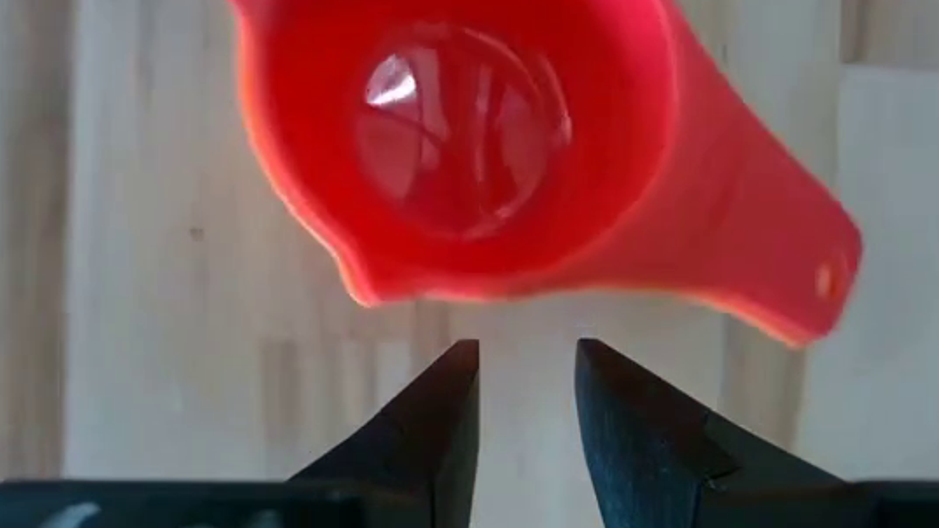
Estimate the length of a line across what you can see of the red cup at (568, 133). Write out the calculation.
Actual span ≈ 10.9 cm
Edge pixels: (241, 102), (790, 154)
Span in the image = √((790 − 241)² + (154 − 102)²) = 551 px
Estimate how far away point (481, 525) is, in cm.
16.1
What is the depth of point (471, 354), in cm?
9.9
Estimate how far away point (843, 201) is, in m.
0.180
